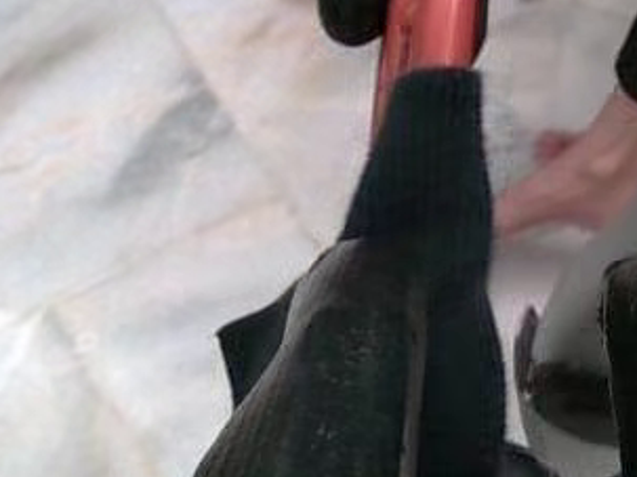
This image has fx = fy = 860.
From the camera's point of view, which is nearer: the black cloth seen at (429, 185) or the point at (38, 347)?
the black cloth seen at (429, 185)
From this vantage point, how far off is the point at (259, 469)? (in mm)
about 62 millimetres
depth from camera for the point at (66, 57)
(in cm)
about 111.2 centimetres
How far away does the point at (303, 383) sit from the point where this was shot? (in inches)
about 2.7 inches
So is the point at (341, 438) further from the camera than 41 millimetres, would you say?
yes
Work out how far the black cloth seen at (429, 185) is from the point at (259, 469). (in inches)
about 1.9 inches
